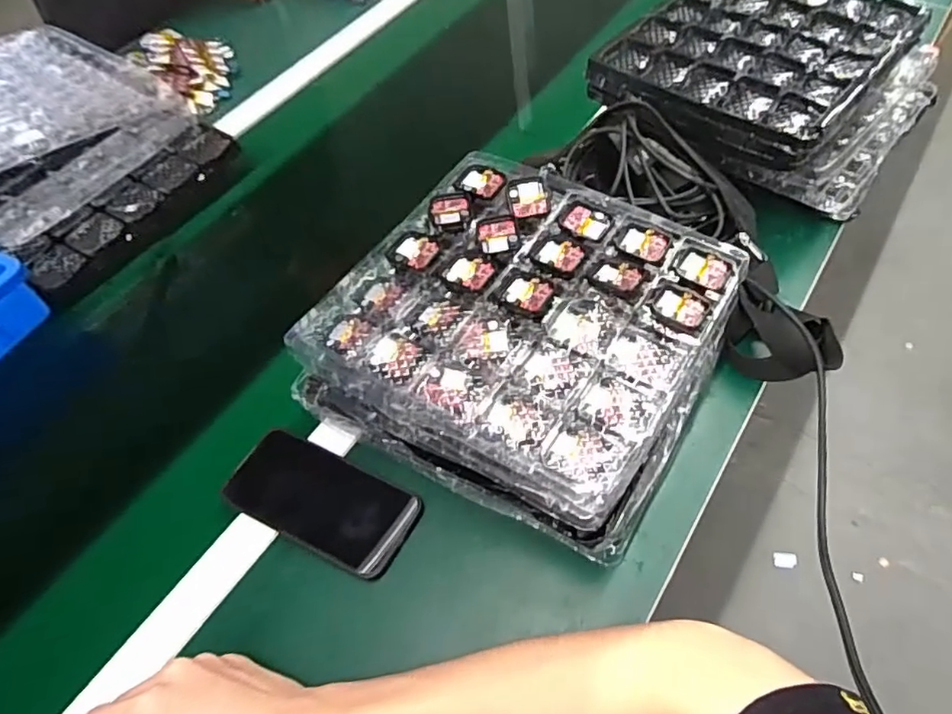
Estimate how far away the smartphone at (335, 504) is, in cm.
49.9
